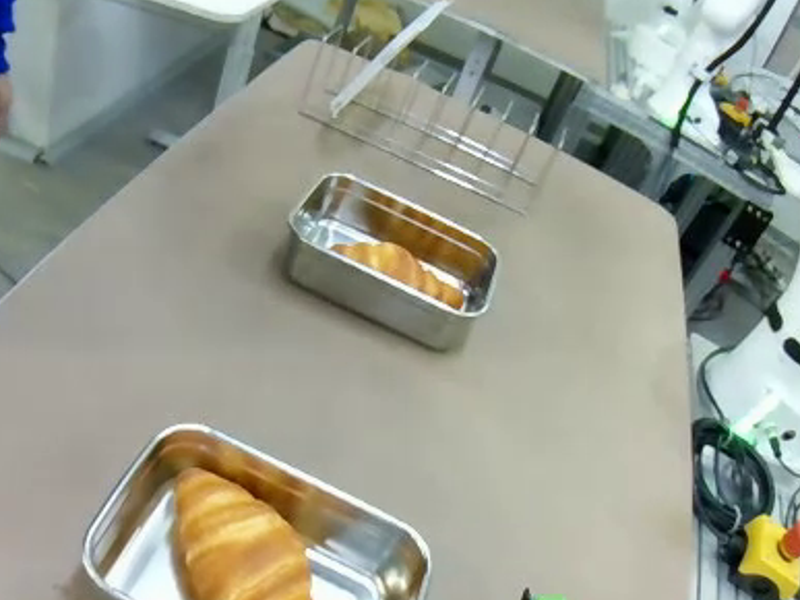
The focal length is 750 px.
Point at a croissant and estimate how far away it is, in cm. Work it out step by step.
Pixel: (244, 570)
Opposite edges: (184, 586), (306, 562)
Size in pixels = √((306 − 184)² + (586 − 562)²) = 124 px
Real size ≈ 7.3 cm
Distance = focal length × real size / size in pixels = 750 × 7.3 / 124 = 44.2 cm
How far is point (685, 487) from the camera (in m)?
0.632
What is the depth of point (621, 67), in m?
1.892
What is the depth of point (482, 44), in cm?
160.8
